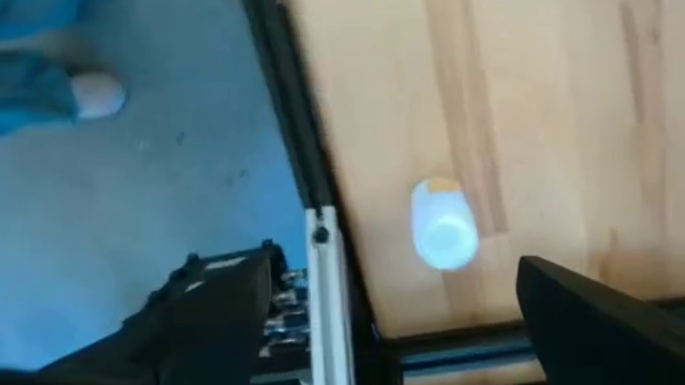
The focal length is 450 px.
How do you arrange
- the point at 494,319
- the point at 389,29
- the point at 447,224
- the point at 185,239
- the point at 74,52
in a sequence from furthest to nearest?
the point at 185,239 > the point at 74,52 > the point at 494,319 > the point at 389,29 > the point at 447,224

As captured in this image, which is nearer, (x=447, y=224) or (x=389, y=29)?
(x=447, y=224)

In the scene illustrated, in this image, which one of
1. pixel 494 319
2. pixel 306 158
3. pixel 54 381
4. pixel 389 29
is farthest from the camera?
pixel 494 319

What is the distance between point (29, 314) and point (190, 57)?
1009 mm

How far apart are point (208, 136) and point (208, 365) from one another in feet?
3.728

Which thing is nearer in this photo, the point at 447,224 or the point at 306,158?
the point at 447,224

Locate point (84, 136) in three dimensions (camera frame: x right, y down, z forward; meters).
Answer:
(-0.679, -0.147, 1.195)

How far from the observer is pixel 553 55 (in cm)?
24.2

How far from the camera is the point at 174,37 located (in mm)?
1073

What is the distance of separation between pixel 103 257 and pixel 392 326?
1.249 metres

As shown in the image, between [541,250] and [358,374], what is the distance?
14.2cm

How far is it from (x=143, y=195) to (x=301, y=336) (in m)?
0.994

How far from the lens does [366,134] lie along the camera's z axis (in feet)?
0.890

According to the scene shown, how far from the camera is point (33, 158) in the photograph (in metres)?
1.236

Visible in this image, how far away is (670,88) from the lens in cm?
24.0

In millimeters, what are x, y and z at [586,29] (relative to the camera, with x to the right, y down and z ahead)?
(132, -88, 236)

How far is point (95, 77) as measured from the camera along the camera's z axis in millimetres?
1088

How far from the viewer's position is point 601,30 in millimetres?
235

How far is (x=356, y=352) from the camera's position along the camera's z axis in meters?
0.298

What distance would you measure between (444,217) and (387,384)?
0.423 ft

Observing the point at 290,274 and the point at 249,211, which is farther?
the point at 249,211

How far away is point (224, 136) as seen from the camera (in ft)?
3.744

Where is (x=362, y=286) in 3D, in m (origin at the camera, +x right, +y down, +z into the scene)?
(0.014, 0.065, 0.308)
